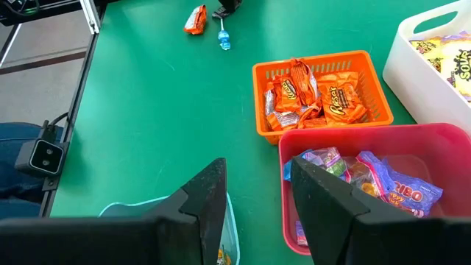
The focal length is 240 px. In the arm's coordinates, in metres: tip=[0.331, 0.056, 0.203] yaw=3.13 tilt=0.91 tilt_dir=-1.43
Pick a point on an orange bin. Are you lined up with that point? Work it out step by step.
Orange bin: at (352, 61)
Where the gripper would land, going straight down: (276, 235)
Gap right in the picture ≈ 0.121 m
Gap up in the picture ≈ 0.207 m
Picture right, in the arm's axes = (cos(yaw), sin(yaw)) = (cos(3.13), sin(3.13)) = (-1.000, 0.012)
Picture up, in the arm's axes = (-sin(yaw), cos(yaw)) = (-0.012, -1.000)
Move = gap right * picture right + gap up * picture up = 0.121 * (-1.000, 0.012) + 0.207 * (-0.012, -1.000) = (-0.123, -0.206) m
New position = tip + move = (0.331, 0.056) + (-0.123, -0.206) = (0.208, -0.150) m
Length of the move = sqrt((-0.123)^2 + (-0.206)^2) = 0.240 m
Lined up (within 0.02 m)? 0.240 >= 0.02, so no
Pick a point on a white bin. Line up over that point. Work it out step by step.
White bin: at (436, 104)
Where the gripper would land, going straight down: (276, 235)
Gap right in the picture ≈ 0.194 m
Gap up in the picture ≈ 0.128 m
Picture right, in the arm's axes = (cos(yaw), sin(yaw)) = (cos(3.13), sin(3.13)) = (-1.000, 0.012)
Picture up, in the arm's axes = (-sin(yaw), cos(yaw)) = (-0.012, -1.000)
Move = gap right * picture right + gap up * picture up = 0.194 * (-1.000, 0.012) + 0.128 * (-0.012, -1.000) = (-0.196, -0.126) m
New position = tip + move = (0.331, 0.056) + (-0.196, -0.126) = (0.135, -0.070) m
Length of the move = sqrt((-0.196)^2 + (-0.126)^2) = 0.233 m
Lined up to begin with (within 0.02 m)? 0.233 >= 0.02, so no
